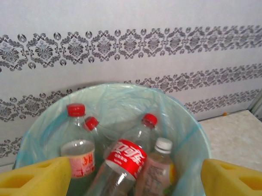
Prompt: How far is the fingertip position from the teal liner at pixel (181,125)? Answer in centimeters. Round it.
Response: Approx. 23cm

